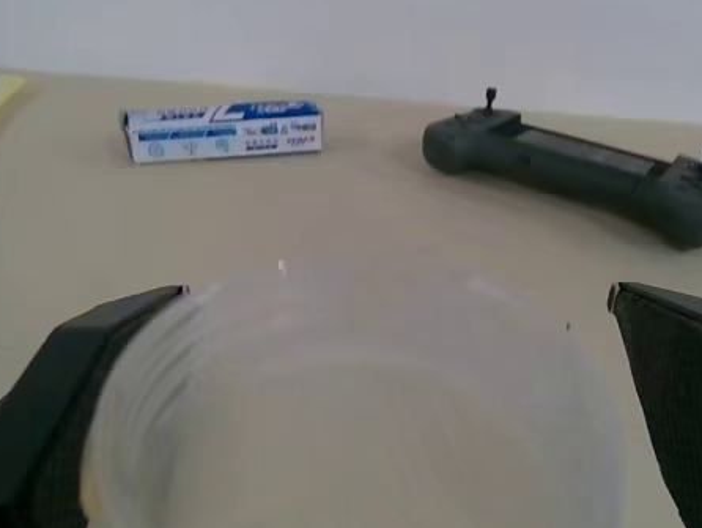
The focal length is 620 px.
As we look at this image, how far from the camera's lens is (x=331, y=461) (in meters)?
0.237

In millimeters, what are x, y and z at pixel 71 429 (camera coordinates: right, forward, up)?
(-28, 64, -17)

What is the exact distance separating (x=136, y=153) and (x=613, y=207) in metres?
0.362

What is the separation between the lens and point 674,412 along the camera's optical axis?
0.081 metres

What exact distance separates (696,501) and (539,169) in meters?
0.420

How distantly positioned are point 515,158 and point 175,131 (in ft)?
0.861

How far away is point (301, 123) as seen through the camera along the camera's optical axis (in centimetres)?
50.6

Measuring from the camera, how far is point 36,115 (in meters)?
0.566

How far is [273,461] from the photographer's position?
0.774 ft

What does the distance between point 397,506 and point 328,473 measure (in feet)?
0.095

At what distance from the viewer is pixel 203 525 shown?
0.212 m

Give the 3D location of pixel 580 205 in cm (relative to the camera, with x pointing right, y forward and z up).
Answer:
(17.6, 47.2, 4.5)

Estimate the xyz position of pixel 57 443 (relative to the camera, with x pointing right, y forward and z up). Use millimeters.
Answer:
(-29, 61, -18)

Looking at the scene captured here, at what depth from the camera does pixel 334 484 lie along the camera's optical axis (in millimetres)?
229

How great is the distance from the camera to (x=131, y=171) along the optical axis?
1.576 ft

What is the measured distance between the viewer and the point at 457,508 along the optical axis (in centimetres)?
21.8

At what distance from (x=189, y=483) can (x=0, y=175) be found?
1.126 ft
